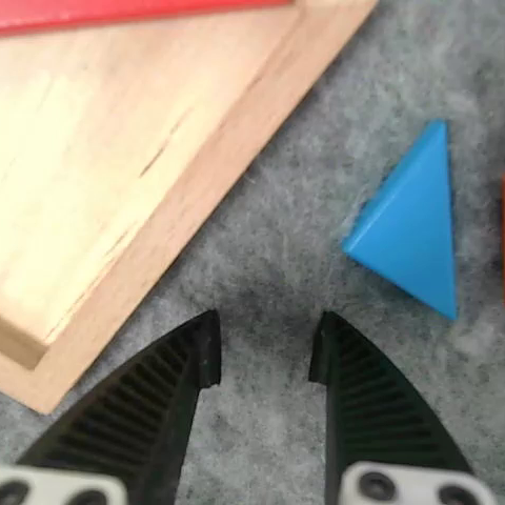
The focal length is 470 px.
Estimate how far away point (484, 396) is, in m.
0.133
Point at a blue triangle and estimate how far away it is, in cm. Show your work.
Position in the image: (400, 237)
Edges: (354, 224), (451, 219)
Span in pixels = √((451 - 354)² + (224 - 219)²) = 97 px
Real span ≈ 2.1 cm
Distance from the camera = focal length × real span / span in pixels = 470 × 2.1 / 97 = 10.2 cm
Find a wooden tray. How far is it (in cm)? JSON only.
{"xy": [73, 155], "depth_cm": 10.4}
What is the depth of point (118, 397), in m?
0.090
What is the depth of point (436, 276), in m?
0.110
